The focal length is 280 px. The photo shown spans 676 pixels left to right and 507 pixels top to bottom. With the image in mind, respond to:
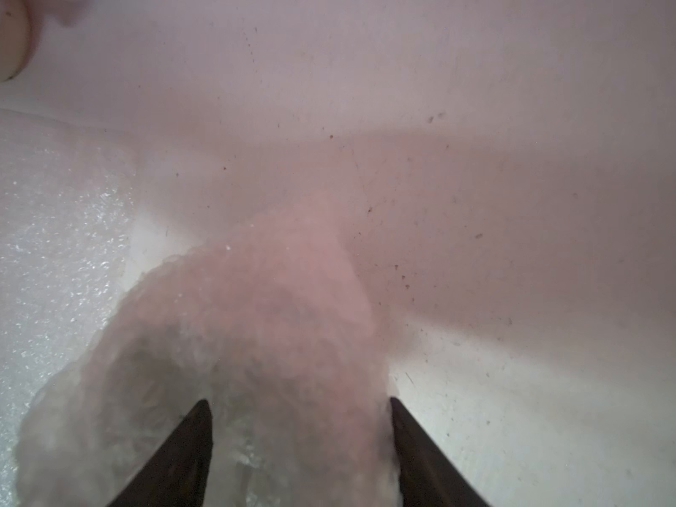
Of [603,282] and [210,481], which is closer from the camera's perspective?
[210,481]

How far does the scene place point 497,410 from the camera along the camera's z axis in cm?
16.0

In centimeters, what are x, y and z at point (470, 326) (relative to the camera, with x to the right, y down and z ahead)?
(6.9, 3.6, 16.2)

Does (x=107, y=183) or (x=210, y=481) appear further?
(x=107, y=183)

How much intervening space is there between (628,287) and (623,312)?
0.011 metres

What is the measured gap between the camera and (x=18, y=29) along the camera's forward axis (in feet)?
0.590

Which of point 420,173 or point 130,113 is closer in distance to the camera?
point 420,173

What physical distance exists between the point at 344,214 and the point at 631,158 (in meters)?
0.138

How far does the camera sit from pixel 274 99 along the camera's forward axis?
17.3 centimetres

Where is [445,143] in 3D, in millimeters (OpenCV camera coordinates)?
(57, -56, 163)

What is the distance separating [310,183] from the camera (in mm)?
170

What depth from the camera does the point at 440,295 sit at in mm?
163

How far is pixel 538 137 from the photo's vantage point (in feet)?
0.521

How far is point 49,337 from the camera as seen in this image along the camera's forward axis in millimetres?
194

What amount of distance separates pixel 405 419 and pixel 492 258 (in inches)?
4.18

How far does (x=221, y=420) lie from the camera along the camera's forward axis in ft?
0.316
